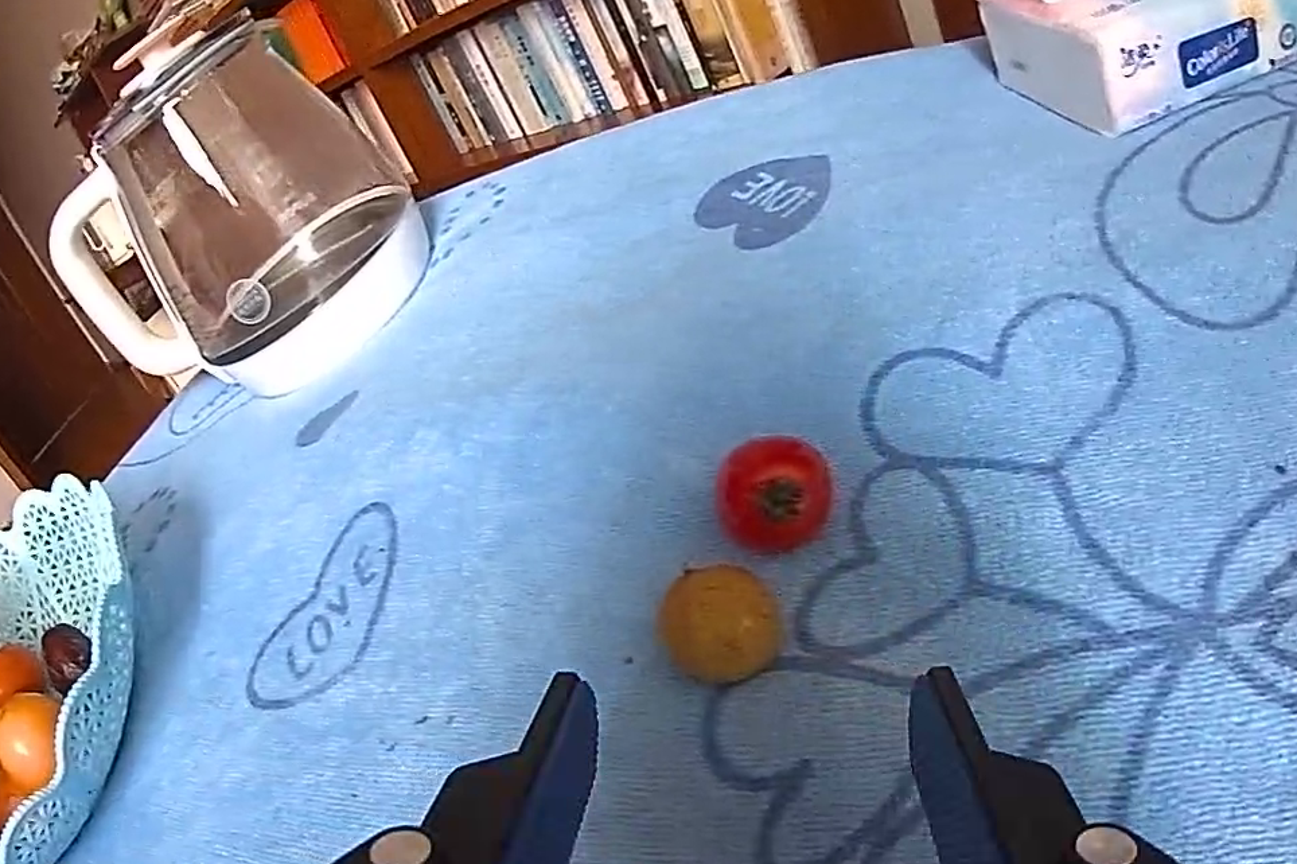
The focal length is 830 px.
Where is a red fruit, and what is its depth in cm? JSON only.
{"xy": [771, 486], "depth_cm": 18.8}
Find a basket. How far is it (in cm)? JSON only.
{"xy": [54, 565], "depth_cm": 29.0}
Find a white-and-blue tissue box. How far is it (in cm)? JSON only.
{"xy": [1137, 12], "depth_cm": 25.6}
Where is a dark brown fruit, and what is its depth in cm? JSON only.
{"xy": [69, 650], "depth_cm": 23.0}
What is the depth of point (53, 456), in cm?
349.1
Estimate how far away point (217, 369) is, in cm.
39.3
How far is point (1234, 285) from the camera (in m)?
0.204
